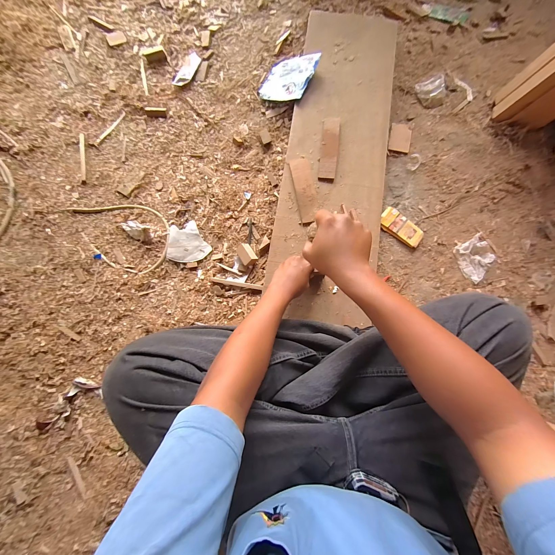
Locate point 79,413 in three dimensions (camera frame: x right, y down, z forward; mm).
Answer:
(-496, 341, 586)

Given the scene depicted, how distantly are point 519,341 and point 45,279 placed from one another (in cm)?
103.6

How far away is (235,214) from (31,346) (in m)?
0.627

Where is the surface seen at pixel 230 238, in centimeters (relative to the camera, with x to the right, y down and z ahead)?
(-13.4, -11.1, 67.0)

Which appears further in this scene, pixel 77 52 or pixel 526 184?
pixel 77 52

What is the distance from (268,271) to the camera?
0.600 metres

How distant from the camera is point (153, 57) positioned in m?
0.783

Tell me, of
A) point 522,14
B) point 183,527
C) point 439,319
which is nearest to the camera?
point 183,527

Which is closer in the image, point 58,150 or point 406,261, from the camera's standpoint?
point 406,261

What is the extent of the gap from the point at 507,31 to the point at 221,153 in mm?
990

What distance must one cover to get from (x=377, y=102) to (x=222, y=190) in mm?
516

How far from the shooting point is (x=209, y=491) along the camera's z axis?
203mm

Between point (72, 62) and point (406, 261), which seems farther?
point (72, 62)

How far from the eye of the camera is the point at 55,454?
1.857 feet

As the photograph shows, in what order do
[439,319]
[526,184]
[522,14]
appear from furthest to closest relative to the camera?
[522,14] > [526,184] > [439,319]

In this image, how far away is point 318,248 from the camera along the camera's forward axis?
1.143 ft

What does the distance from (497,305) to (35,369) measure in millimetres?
982

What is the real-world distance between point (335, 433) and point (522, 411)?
216 millimetres

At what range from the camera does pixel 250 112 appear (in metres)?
0.749

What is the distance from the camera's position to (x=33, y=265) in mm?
646

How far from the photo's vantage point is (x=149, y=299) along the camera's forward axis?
2.091 feet

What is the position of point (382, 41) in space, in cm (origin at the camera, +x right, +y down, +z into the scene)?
(31.6, -71.4, 70.4)

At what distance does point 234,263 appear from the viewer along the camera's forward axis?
25.90 inches
